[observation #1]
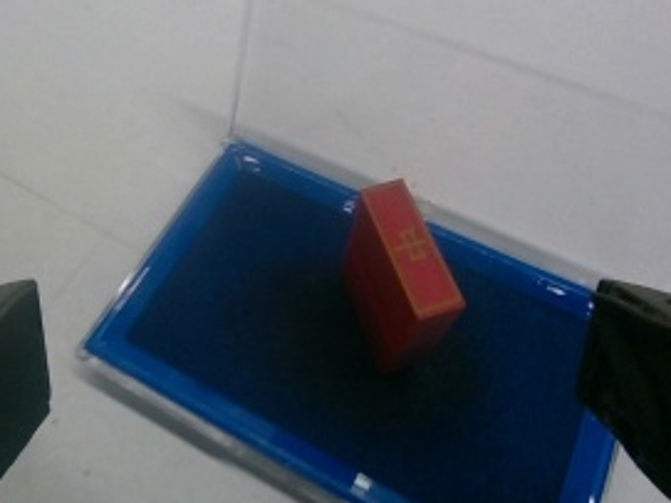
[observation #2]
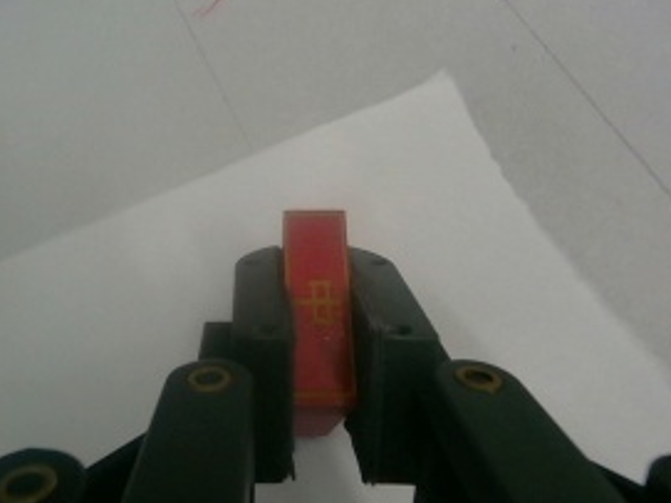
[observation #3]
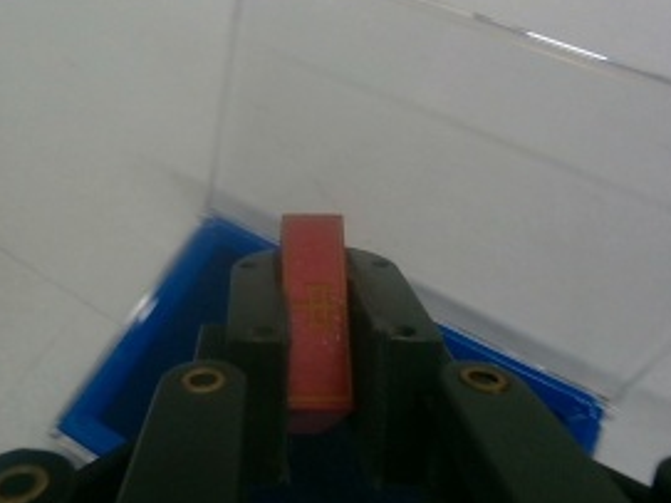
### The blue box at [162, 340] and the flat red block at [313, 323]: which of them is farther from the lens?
blue box

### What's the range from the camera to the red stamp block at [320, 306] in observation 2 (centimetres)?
9.2

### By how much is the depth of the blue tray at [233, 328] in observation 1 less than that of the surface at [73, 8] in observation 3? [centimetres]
10.1

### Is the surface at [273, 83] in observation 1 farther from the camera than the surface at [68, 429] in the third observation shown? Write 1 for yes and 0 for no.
1

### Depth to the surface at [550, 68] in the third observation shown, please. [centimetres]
25.4

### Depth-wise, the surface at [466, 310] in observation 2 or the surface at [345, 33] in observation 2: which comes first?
surface at [466, 310] in observation 2

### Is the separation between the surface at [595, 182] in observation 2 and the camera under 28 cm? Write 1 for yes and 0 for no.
1

